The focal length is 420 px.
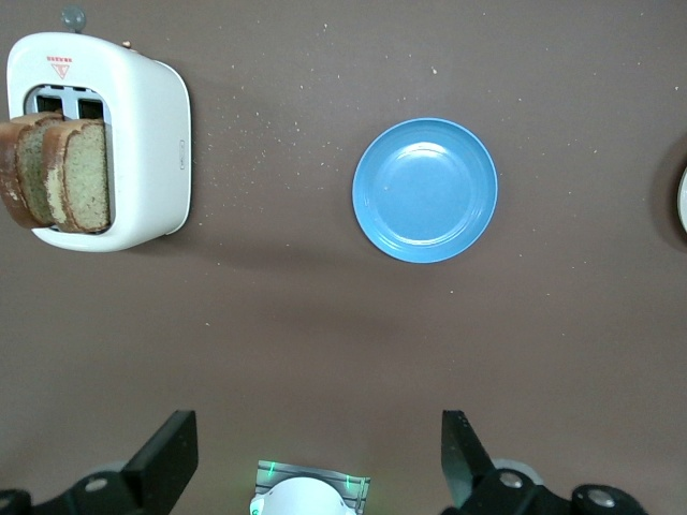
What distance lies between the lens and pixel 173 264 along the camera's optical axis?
2.054 ft

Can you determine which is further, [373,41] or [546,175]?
[546,175]

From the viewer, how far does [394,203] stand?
0.589 metres

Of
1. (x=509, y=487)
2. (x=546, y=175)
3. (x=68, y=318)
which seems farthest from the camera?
(x=68, y=318)

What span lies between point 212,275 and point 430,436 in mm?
445

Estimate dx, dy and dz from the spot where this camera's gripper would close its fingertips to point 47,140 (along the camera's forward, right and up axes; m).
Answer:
(0.195, -0.251, 0.169)

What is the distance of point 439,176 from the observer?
1.896ft

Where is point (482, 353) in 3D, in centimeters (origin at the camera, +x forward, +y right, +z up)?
(65.5, 21.4, -14.4)

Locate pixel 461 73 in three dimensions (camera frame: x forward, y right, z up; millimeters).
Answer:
(552, 152, 252)

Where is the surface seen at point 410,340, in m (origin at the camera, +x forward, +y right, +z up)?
(0.651, 0.099, -0.123)

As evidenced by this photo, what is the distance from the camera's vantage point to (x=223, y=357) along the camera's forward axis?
0.664m

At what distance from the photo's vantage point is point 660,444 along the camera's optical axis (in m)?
0.691

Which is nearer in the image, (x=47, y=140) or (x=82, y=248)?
(x=47, y=140)

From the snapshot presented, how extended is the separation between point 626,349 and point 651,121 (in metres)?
0.341

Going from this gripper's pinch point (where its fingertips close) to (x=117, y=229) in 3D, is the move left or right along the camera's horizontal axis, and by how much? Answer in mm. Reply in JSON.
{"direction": "left", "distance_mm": 238}

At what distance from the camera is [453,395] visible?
67.5cm

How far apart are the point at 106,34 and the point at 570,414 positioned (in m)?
0.892

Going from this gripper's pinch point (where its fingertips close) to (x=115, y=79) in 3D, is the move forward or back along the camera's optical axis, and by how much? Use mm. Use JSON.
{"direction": "forward", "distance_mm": 248}

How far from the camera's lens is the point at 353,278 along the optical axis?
2.057ft

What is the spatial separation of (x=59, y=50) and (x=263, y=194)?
0.275 metres

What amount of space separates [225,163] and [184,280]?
0.190 m

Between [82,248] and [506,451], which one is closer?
[82,248]

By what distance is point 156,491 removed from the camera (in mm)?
118

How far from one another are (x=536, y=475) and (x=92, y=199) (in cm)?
78.3

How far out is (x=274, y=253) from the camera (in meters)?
0.620

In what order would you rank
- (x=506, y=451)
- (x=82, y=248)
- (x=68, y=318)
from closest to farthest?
(x=82, y=248)
(x=68, y=318)
(x=506, y=451)

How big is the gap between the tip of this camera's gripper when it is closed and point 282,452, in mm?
613
